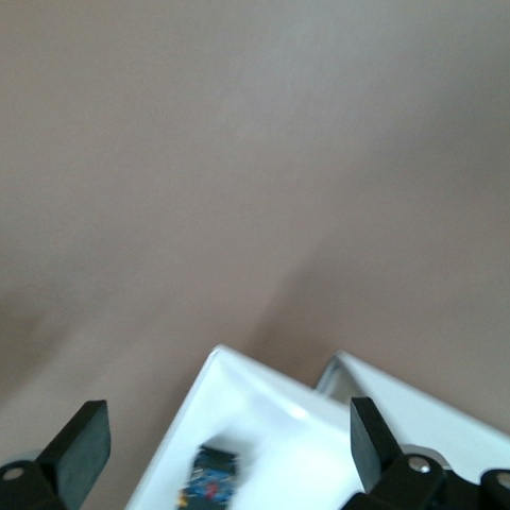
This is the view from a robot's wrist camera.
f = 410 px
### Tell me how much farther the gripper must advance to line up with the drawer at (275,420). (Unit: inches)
6.0 inches

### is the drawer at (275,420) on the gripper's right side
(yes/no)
yes

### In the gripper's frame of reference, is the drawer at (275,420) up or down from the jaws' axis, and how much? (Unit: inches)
3.5 inches down

